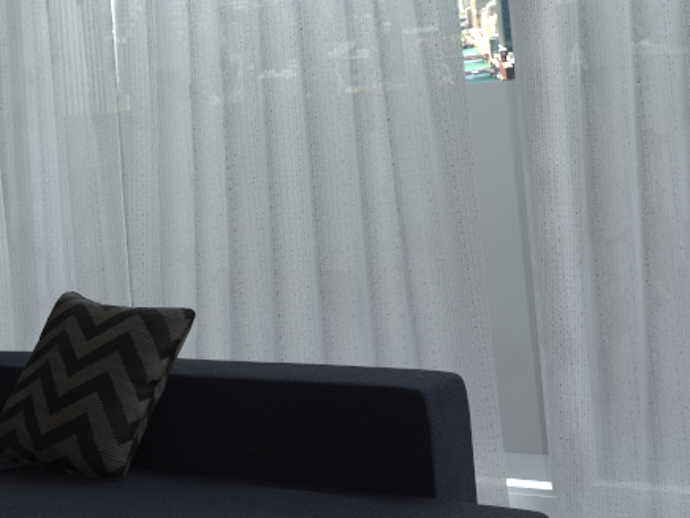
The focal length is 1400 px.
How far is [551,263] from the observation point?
3257 millimetres

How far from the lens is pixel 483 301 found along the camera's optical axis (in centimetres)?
342

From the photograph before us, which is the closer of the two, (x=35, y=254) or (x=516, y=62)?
(x=516, y=62)

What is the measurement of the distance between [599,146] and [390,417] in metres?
0.78

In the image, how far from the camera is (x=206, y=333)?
3881mm

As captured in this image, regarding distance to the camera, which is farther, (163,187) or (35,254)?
(35,254)

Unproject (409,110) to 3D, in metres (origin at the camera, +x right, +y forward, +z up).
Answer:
(0.16, 3.46, 0.36)

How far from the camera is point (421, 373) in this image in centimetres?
291

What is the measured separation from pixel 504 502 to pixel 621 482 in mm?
335

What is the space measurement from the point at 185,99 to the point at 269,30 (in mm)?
365

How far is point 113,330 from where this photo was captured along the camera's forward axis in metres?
3.11

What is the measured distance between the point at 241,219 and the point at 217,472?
871mm

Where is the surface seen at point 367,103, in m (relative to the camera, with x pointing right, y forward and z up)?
(0.06, 3.52, 0.39)

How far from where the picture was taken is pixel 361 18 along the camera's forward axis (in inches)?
138

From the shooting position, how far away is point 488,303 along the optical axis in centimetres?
354

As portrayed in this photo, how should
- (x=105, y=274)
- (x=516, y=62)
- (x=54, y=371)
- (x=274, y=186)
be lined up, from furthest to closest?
(x=105, y=274)
(x=274, y=186)
(x=516, y=62)
(x=54, y=371)

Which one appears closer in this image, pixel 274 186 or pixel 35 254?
pixel 274 186

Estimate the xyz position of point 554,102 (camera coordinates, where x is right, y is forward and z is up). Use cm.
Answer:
(48, 321, 36)

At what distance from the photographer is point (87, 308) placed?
10.5 ft

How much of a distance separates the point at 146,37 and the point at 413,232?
1.02m

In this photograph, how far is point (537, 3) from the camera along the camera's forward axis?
3173 millimetres

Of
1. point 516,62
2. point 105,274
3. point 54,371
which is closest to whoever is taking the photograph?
point 54,371

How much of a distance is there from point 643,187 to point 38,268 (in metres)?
1.94
